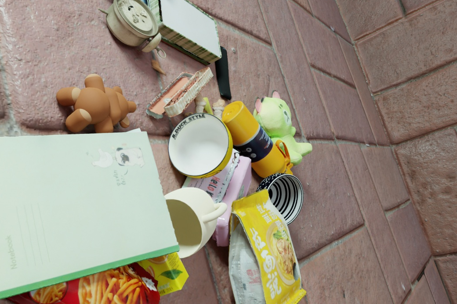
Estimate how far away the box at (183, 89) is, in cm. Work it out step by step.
Opposite edges: (154, 118), (208, 67)
Physical span ≈ 14.3 cm
Span in pixels = √((208 − 154)² + (118 − 67)²) = 74 px
Focal length ≈ 400 px
Depth = focal length × physical span / span in pixels = 400 × 14.3 / 74 = 77.3 cm
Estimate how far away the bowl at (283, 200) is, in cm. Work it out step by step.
Opposite edges: (263, 179), (297, 216)
Physical span ≈ 11.5 cm
Span in pixels = √((297 − 263)² + (216 − 179)²) = 50 px
Depth = focal length × physical span / span in pixels = 400 × 11.5 / 50 = 92.0 cm
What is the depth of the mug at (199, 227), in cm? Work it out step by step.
Opposite edges: (178, 189), (193, 254)
Physical span ≈ 10.6 cm
Span in pixels = √((193 − 178)² + (254 − 189)²) = 67 px
Depth = focal length × physical span / span in pixels = 400 × 10.6 / 67 = 63.3 cm
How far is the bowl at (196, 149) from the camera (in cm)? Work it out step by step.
Opposite edges: (200, 113), (200, 178)
Physical span ≈ 11.9 cm
Span in pixels = 178 − 113 = 65 px
Depth = focal length × physical span / span in pixels = 400 × 11.9 / 65 = 73.2 cm
